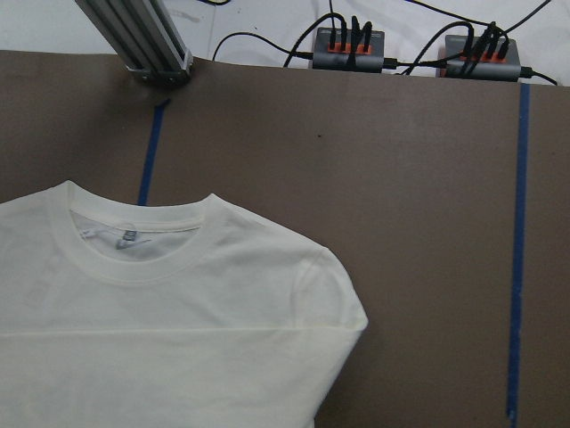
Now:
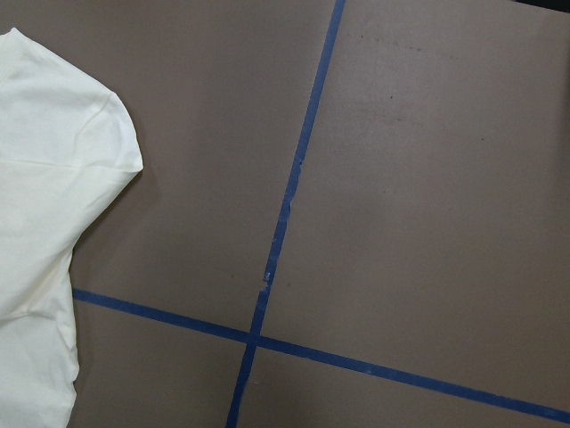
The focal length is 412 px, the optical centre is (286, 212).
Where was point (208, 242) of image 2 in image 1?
[445, 386]
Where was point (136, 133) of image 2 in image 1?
[353, 284]
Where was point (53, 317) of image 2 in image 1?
out of view
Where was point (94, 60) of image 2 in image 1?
[294, 216]
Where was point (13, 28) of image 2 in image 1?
[212, 194]
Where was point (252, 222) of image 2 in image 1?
[484, 360]
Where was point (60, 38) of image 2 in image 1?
[256, 199]
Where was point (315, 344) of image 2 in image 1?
out of view
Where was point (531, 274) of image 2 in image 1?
out of view
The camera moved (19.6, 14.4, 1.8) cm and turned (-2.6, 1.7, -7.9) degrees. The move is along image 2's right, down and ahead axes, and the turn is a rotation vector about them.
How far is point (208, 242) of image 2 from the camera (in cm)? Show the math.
Match in image 1: (445, 386)
Lens distortion: small
Without the rotation = (445, 386) rotated by (2.6, -1.7, 7.9) degrees = (405, 381)
Parallax in x = 405 - 208 = 197 px
Pixels from centre = 405 - 286 = 119 px
Depth = (focal length * move right - pixels from centre * move ahead) / parallax = (412 * 19.6 - 119 * 1.8) / 197 = (8075.2 - 214.2) / 197 = 7861 / 197 = 39.9 cm
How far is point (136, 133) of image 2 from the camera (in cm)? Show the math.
Match in image 1: (353, 284)
Lens distortion: small
Without the rotation = (353, 284) rotated by (2.6, -1.7, 7.9) degrees = (331, 272)
Parallax in x = 331 - 136 = 195 px
Pixels from centre = 331 - 286 = 45 px
Depth = (focal length * move right - pixels from centre * move ahead) / parallax = (412 * 19.6 - 45 * 1.8) / 195 = (8075.2 - 81) / 195 = 7994.2 / 195 = 41.0 cm
